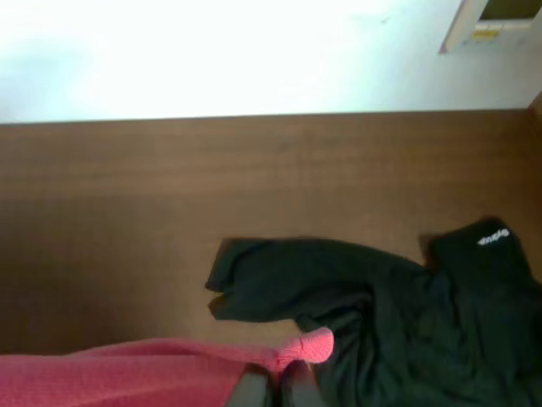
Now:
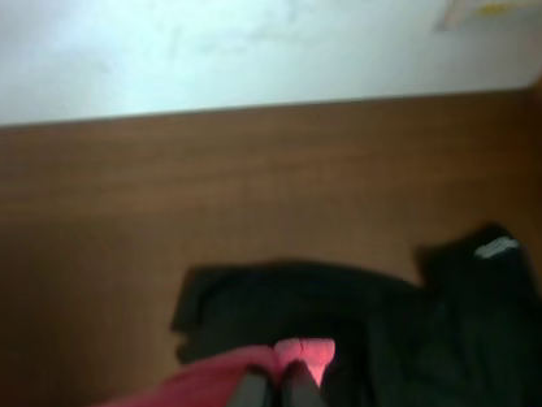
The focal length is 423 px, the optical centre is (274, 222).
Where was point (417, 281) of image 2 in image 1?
[422, 261]
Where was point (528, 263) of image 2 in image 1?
[522, 252]
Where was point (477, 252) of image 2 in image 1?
[476, 240]
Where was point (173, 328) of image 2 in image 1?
[207, 286]
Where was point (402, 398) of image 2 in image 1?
[403, 352]
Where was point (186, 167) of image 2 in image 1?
[226, 159]
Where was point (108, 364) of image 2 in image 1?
[153, 312]
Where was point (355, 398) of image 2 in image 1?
[362, 350]
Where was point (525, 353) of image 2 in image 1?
[517, 324]
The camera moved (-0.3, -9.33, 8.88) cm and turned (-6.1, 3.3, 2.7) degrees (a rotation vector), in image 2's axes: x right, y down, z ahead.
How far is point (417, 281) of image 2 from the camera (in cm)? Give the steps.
Match in image 1: (422, 261)
Lens distortion: small
With the camera's turn undone = (422, 261) rotated by (6.1, -3.3, -2.7) degrees = (395, 209)
Shift in y = 209 - 281 = -72 px
Pixels from centre = 209 - 222 = -13 px
Depth = (focal length · move down - pixels from centre · move ahead) / shift = (423 · (-9.33) - (-13) · 8.88) / (-72) = (-3946.59 - (-115.44)) / (-72) = -3831.15 / (-72) = 53.2 cm
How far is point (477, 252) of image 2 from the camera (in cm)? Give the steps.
Match in image 1: (476, 240)
Lens distortion: small
With the camera's turn undone = (476, 240) rotated by (6.1, -3.3, -2.7) degrees = (447, 186)
Shift in y = 186 - 252 = -66 px
Pixels from centre = 186 - 222 = -36 px
Depth = (focal length · move down - pixels from centre · move ahead) / shift = (423 · (-9.33) - (-36) · 8.88) / (-66) = (-3946.59 - (-319.68)) / (-66) = -3626.91 / (-66) = 55.0 cm
